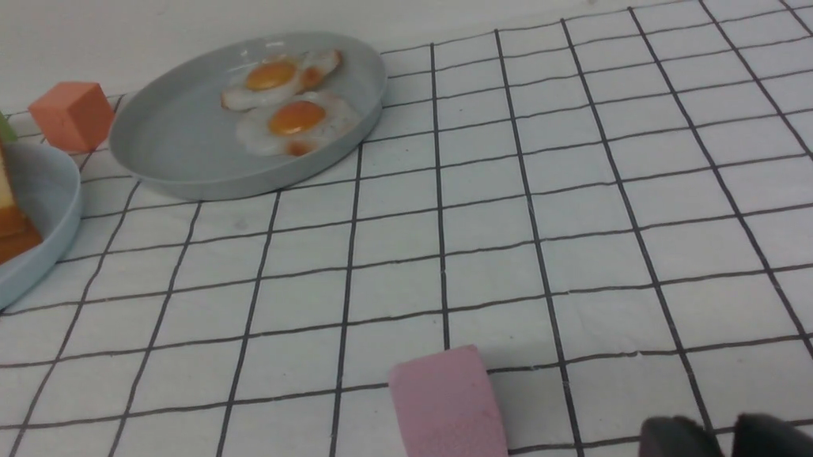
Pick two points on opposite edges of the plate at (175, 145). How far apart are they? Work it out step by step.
True span ≈ 18.6 cm
Edges: (113, 155), (387, 80)
Span in pixels = √((387 - 113)² + (155 - 80)²) = 284 px
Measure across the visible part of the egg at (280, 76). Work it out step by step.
True span ≈ 9.3 cm
Edges: (220, 103), (339, 51)
Span in pixels = √((339 - 220)² + (103 - 51)²) = 130 px
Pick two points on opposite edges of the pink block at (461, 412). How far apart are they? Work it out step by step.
True span ≈ 3.4 cm
Edges: (400, 430), (495, 403)
Span in pixels = √((495 - 400)² + (430 - 403)²) = 99 px
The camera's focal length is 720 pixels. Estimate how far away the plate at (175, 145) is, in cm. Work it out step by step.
Depth = focal length · true span / span in pixels = 720 · 18.6 / 284 = 47.2 cm
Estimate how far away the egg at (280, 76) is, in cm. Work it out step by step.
Depth = focal length · true span / span in pixels = 720 · 9.3 / 130 = 51.5 cm
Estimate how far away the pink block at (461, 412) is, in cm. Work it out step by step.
Depth = focal length · true span / span in pixels = 720 · 3.4 / 99 = 24.7 cm
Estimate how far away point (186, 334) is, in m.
0.353
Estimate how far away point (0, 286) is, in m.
0.382
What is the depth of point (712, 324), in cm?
30.4
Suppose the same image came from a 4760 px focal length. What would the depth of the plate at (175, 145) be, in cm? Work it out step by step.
Depth = focal length · true span / span in pixels = 4760 · 18.6 / 284 = 311.7 cm
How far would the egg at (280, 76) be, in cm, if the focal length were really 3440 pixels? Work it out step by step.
Depth = focal length · true span / span in pixels = 3440 · 9.3 / 130 = 246.1 cm
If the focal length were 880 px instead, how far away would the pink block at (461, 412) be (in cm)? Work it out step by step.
Depth = focal length · true span / span in pixels = 880 · 3.4 / 99 = 30.2 cm
